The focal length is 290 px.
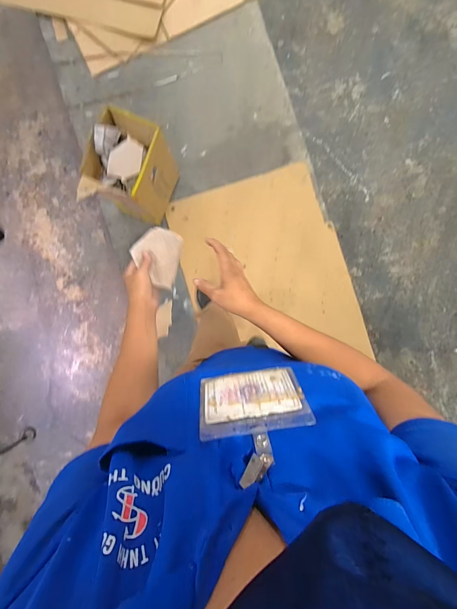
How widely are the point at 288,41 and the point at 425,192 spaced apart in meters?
1.35

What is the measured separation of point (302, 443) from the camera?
0.755 ft

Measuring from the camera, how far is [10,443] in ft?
6.29

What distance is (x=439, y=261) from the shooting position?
6.263 feet

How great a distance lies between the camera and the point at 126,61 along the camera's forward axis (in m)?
1.39

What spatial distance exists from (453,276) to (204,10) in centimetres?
204.6

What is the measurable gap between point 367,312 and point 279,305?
87.5 centimetres

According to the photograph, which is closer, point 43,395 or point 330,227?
point 330,227

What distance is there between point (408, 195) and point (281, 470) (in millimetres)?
2220

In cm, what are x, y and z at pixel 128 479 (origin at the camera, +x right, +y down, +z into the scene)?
(-7.4, 13.0, 21.7)

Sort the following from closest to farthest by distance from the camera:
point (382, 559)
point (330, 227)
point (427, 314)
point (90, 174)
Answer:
1. point (382, 559)
2. point (90, 174)
3. point (330, 227)
4. point (427, 314)

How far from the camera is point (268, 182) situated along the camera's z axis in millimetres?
1382

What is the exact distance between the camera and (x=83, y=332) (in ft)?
6.40

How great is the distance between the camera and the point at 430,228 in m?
1.92

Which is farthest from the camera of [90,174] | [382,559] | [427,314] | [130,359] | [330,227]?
[427,314]

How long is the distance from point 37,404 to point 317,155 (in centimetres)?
252.8

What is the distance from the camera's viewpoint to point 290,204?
4.472ft

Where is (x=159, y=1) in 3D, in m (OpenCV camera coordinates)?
(-0.316, -1.391, 1.342)

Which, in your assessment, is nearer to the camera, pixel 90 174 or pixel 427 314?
pixel 90 174

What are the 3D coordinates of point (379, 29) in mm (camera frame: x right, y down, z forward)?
(990, -1805, 1919)

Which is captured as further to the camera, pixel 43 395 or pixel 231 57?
pixel 43 395

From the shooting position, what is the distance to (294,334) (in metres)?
0.41

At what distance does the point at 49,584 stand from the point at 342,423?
0.735 ft
